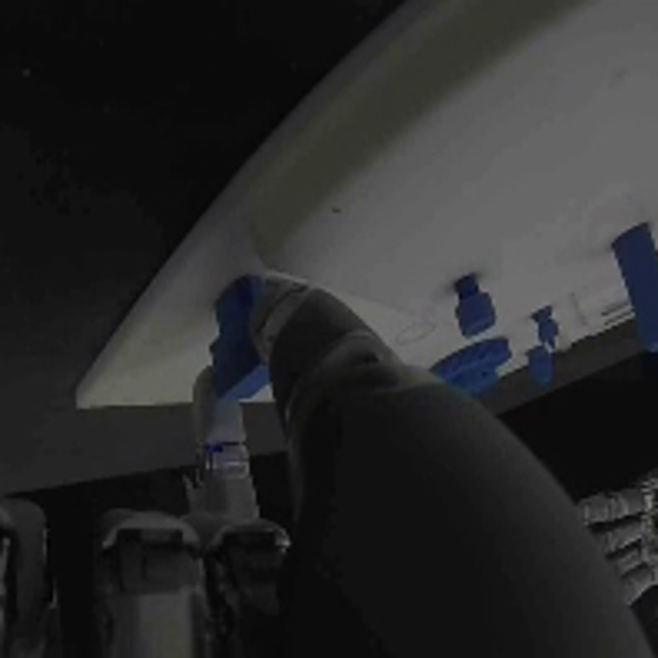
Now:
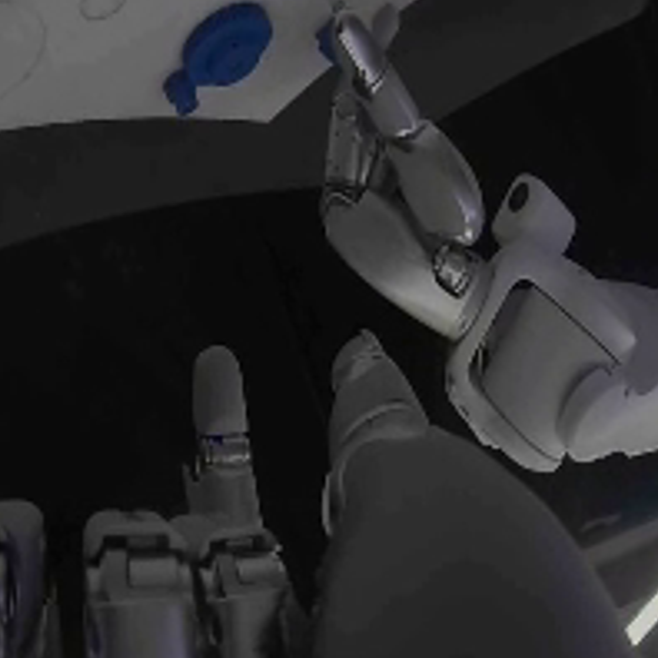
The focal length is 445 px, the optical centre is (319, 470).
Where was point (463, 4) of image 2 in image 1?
[633, 323]
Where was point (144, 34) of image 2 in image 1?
[421, 352]
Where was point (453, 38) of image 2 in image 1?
[612, 341]
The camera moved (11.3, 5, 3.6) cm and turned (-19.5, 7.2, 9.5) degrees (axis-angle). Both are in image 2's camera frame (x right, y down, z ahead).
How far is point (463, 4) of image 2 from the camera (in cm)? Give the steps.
In image 1: (633, 323)
Lens distortion: too large to triangulate
Estimated depth ≈ 32.0 cm
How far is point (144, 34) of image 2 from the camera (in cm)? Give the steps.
In image 1: (421, 352)
Lens distortion: too large to triangulate
Estimated depth ≈ 19.7 cm
